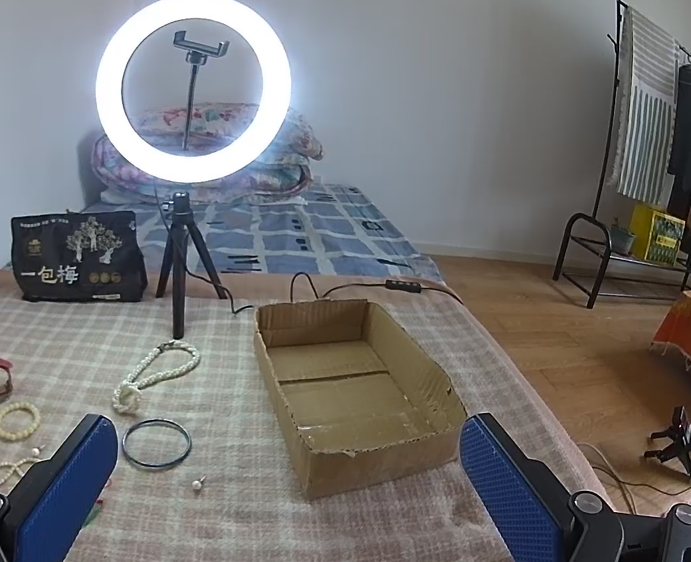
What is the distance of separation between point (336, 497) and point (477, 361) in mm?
309

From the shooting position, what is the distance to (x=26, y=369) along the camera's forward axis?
1.296 ft

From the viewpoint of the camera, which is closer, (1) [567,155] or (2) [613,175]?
(2) [613,175]

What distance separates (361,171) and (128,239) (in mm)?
1364

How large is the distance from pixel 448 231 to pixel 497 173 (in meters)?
0.393

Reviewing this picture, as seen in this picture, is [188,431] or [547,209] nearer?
[188,431]

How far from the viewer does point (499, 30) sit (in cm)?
160.0

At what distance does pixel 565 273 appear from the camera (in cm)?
200.5

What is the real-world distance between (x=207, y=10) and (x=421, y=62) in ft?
4.828

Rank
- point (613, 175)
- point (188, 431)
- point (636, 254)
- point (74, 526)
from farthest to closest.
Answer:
point (636, 254) > point (613, 175) > point (188, 431) > point (74, 526)

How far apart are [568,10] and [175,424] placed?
7.982ft

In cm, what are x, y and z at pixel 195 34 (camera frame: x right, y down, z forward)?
(-18.2, -32.3, 43.4)

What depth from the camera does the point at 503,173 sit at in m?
1.910

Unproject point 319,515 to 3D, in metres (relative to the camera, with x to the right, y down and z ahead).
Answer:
(-0.017, 0.200, 0.311)

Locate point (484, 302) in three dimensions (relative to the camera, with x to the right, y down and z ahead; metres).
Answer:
(0.558, 0.083, 1.575)

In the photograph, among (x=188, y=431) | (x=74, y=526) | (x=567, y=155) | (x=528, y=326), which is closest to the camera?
(x=74, y=526)

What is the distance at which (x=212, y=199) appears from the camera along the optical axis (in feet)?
4.124

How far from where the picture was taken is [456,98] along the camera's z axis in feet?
5.636

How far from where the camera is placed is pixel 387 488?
34.6 centimetres

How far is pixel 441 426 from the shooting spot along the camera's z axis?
40.7cm

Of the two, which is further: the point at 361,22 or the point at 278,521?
the point at 361,22

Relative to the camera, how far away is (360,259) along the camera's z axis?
925 millimetres

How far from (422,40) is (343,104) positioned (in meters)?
0.484
